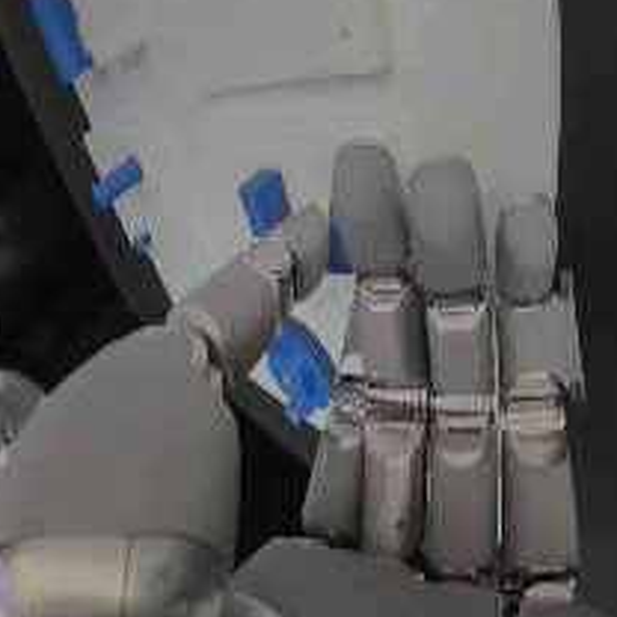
point (x=66, y=4) distance from lens ... 8.6 in
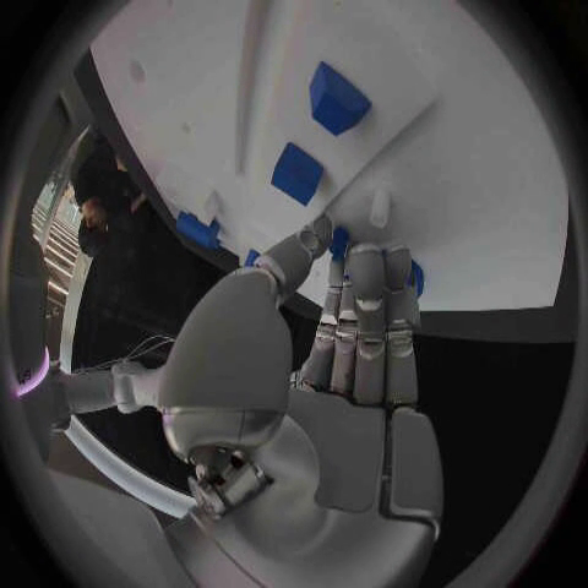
point (x=278, y=123) distance from lens ... 2.5 in
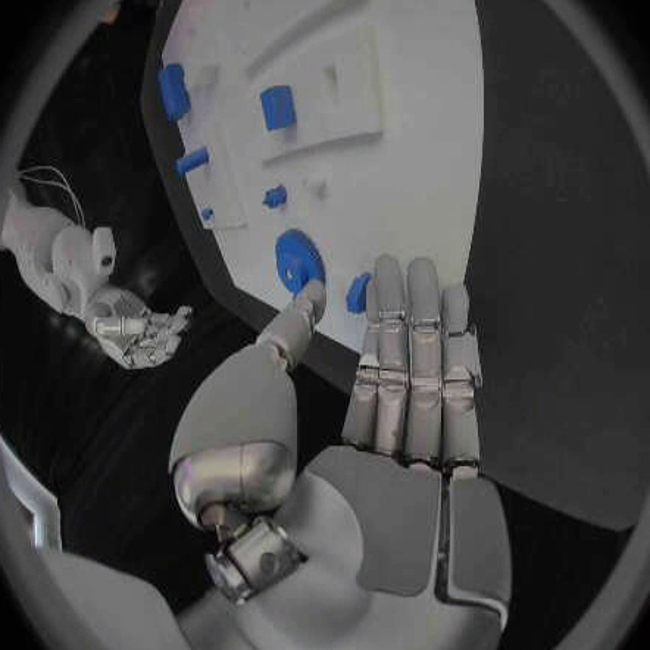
point (x=327, y=353) distance from lens ... 10.6 in
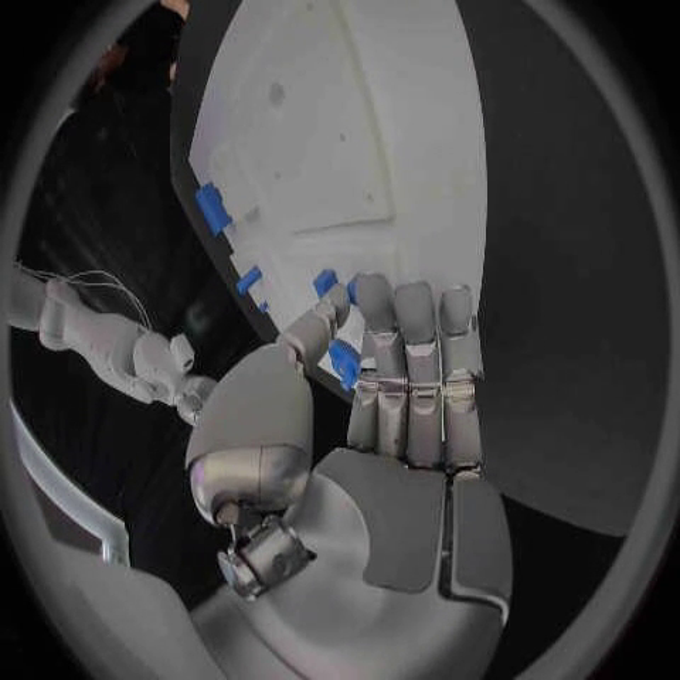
point (x=469, y=275) distance from lens ... 3.5 in
